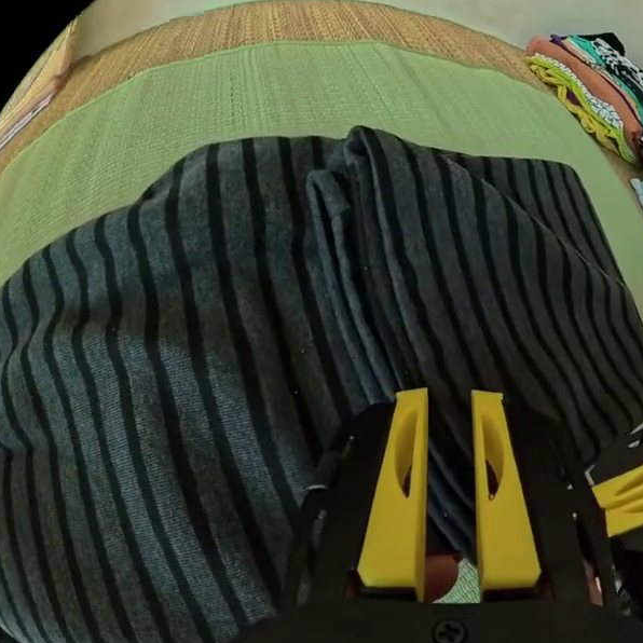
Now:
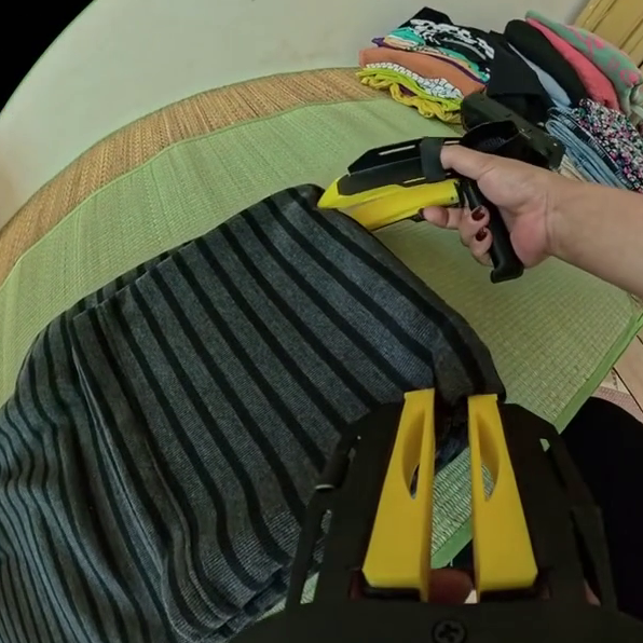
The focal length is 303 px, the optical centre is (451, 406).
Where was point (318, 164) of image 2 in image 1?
[528, 146]
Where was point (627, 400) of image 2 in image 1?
hidden
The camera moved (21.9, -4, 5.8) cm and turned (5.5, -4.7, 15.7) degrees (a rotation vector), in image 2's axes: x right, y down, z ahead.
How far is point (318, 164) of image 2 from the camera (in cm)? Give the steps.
In image 1: (528, 146)
Lens distortion: too large to triangulate
Depth ≈ 31.1 cm
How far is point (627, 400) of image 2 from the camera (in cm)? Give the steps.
In image 1: hidden, so can't triangulate
Depth ≈ 123.9 cm
